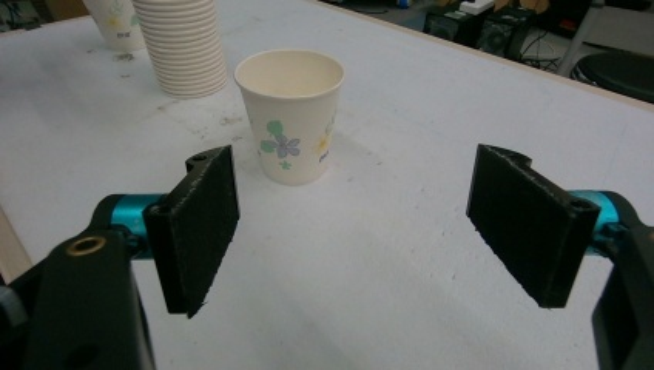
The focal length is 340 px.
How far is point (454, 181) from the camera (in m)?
0.267
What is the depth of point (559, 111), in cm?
35.1
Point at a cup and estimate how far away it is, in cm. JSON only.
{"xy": [289, 80], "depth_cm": 25.3}
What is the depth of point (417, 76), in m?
0.399
